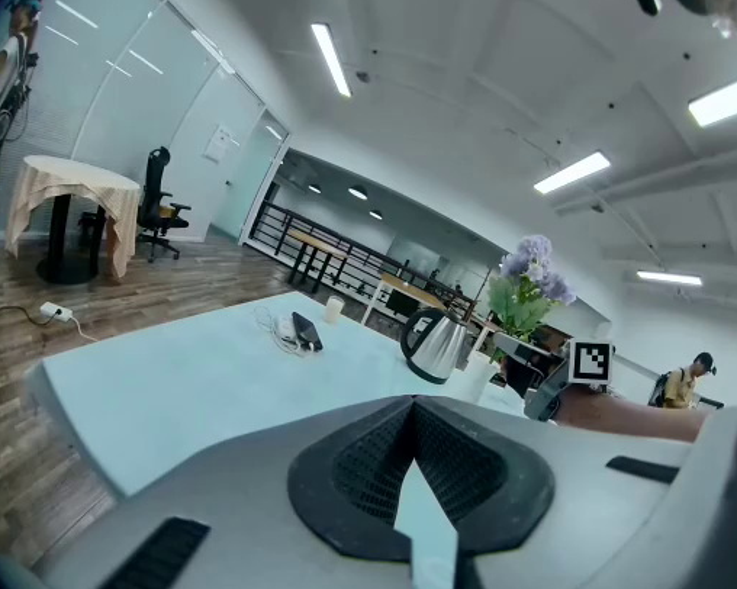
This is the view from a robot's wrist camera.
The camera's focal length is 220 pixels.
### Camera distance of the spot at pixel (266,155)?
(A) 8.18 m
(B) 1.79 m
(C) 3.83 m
(C) 3.83 m

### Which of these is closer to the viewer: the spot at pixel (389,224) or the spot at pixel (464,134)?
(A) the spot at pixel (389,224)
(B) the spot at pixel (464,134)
(B) the spot at pixel (464,134)

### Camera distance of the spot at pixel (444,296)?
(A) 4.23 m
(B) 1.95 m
(A) 4.23 m

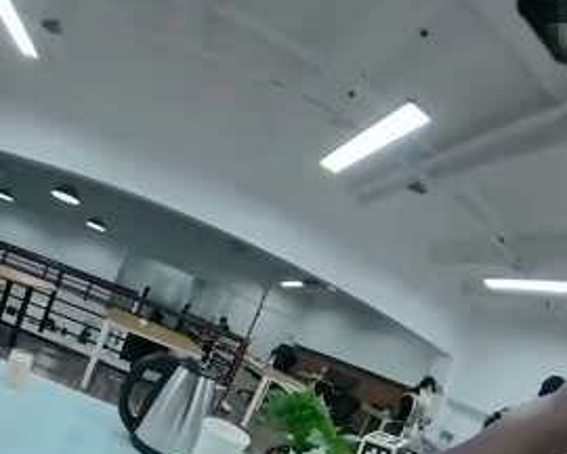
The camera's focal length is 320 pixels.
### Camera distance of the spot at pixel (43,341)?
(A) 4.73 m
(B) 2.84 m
(B) 2.84 m

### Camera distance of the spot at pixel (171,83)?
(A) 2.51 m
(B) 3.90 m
(B) 3.90 m

